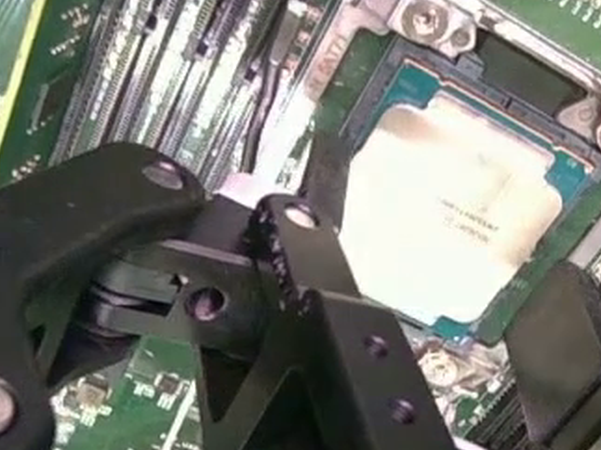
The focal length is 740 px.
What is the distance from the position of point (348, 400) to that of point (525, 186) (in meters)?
0.089

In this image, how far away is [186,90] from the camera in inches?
6.13

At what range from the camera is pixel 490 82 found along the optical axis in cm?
14.8

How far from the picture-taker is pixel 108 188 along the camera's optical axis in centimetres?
9.9

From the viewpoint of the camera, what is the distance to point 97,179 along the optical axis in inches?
3.95

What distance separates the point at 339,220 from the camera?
0.125 meters

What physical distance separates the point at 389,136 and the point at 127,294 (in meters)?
0.068

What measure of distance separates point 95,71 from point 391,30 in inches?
2.36

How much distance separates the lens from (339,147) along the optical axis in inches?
5.73

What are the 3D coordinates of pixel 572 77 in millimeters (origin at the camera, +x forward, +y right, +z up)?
(137, 52, 28)

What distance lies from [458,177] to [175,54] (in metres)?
0.062

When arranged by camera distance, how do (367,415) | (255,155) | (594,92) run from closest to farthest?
(367,415)
(594,92)
(255,155)

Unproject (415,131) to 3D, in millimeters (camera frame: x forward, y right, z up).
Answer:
(147, 23, 19)

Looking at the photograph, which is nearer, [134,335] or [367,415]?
[367,415]

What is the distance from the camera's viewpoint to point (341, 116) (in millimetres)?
154

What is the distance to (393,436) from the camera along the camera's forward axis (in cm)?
7.2

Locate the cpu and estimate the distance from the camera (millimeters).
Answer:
[443, 205], 153 millimeters

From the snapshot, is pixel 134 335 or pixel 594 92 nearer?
pixel 134 335
